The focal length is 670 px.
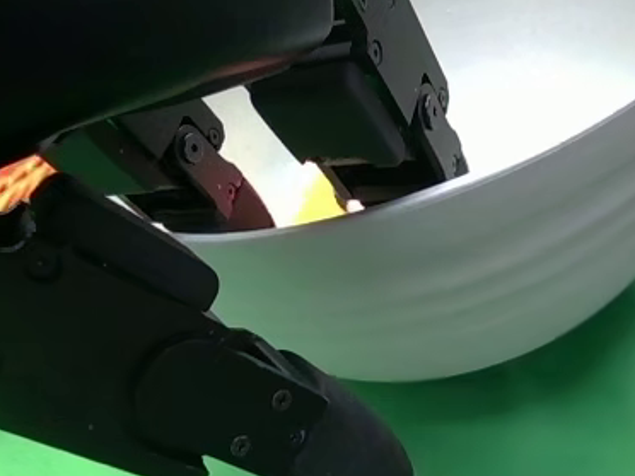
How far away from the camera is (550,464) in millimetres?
180

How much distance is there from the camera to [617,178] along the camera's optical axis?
0.13 m

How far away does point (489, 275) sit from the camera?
5.17 inches

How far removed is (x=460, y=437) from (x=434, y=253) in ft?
0.34

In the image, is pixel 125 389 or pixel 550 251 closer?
pixel 125 389

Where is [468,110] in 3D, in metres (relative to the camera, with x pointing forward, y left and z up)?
(0.231, -0.053, 0.045)

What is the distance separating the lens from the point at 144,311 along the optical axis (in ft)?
0.25

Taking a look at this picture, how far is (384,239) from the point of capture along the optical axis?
0.11 metres

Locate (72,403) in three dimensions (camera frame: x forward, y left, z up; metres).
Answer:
(0.073, 0.026, -0.018)

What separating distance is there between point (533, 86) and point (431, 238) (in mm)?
131

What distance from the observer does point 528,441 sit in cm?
18.9

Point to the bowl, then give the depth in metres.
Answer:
[557,208], 0.124 metres

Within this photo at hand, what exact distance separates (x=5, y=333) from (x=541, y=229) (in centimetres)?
9.3

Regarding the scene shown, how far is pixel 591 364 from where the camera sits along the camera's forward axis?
0.20 meters

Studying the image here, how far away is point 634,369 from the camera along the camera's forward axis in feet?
0.64

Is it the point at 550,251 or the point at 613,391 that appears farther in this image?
the point at 613,391

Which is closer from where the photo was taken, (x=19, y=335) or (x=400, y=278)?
(x=19, y=335)

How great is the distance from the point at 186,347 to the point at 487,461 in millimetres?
137
